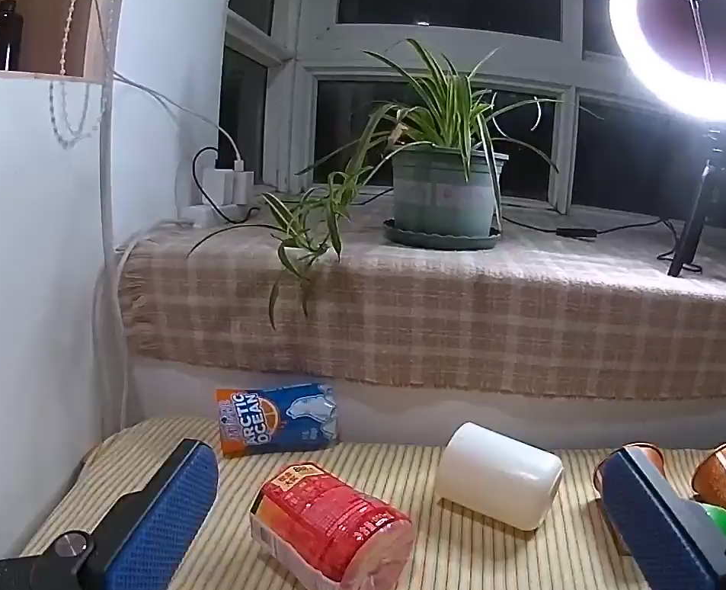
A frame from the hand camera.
1. Can you see whether the point at 397,277 or the point at 223,507 is farther from the camera?
[a] the point at 397,277 [b] the point at 223,507
a
2. Can you see whether the point at 399,551 or the point at 488,411 is farther from the camera?
[a] the point at 399,551 [b] the point at 488,411
b
3. Can you see whether the point at 698,103 or the point at 632,535 is farther from the camera?
[a] the point at 632,535 [b] the point at 698,103
b
4. How much distance separates the camera from the point at 279,431?
[a] 1.870 metres [b] 0.218 metres [c] 0.914 metres [d] 0.447 metres
d
5. How far from the point at 279,431 is the point at 399,551?
[a] 0.195 metres [b] 0.406 metres
a
6. Checking: how far is the point at 632,535 from the point at 488,411?
[a] 1.148 metres [b] 0.693 metres [c] 0.418 metres
c
7. How far are the point at 397,277 and the point at 223,507 from each other?
[a] 0.077 metres [b] 0.041 metres [c] 0.271 metres [d] 0.144 metres
c
